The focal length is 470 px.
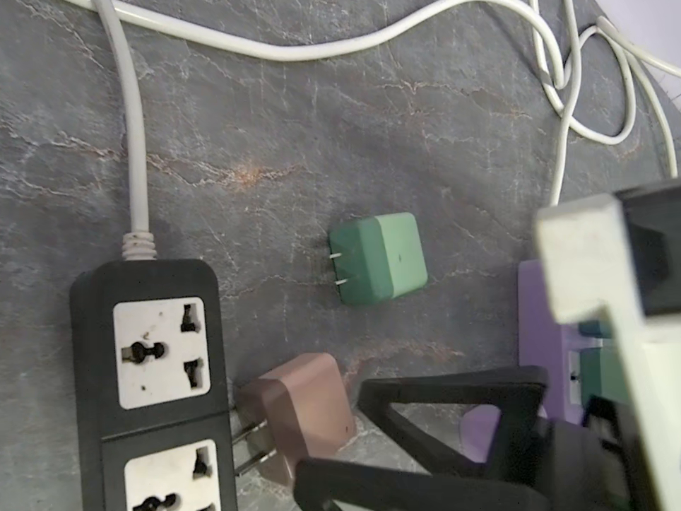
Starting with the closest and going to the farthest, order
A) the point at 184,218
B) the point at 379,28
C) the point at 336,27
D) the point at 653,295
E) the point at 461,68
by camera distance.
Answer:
the point at 653,295 → the point at 184,218 → the point at 336,27 → the point at 379,28 → the point at 461,68

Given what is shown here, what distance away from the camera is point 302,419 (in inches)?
8.03

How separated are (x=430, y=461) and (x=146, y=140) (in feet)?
0.615

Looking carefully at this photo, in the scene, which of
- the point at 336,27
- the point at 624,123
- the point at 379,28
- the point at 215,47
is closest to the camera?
the point at 215,47

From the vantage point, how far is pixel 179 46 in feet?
0.723

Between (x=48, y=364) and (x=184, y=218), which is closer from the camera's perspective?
(x=48, y=364)

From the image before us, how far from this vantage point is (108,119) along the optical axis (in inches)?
7.57

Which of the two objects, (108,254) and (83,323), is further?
(108,254)

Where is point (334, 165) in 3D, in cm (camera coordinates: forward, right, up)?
(27.6, -0.5, 4.7)

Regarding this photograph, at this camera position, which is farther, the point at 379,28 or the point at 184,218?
the point at 379,28

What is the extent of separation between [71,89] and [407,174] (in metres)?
0.203

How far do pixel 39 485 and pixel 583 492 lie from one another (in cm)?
17.9

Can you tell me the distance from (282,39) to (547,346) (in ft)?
0.861

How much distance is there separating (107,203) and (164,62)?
70 mm

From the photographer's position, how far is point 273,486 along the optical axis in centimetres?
22.0

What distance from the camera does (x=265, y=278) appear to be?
23.4 cm

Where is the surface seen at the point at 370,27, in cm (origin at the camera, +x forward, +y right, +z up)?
(31.6, 1.6, 13.6)

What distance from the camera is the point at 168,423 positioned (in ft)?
0.530

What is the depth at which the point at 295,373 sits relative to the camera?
20.9 cm

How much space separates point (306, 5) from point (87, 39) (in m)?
0.134

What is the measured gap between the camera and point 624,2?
61.0 cm

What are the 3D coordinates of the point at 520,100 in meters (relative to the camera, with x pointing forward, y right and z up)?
(0.430, 0.145, 0.120)

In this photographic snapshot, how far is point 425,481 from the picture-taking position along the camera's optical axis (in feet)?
0.485
